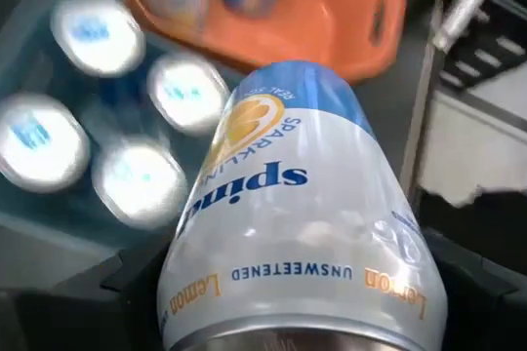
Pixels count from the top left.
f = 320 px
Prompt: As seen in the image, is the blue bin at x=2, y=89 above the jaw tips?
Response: yes

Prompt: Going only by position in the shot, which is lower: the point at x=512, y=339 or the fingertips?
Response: the point at x=512, y=339

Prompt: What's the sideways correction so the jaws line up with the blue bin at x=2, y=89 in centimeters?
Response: 18.6 cm to the left

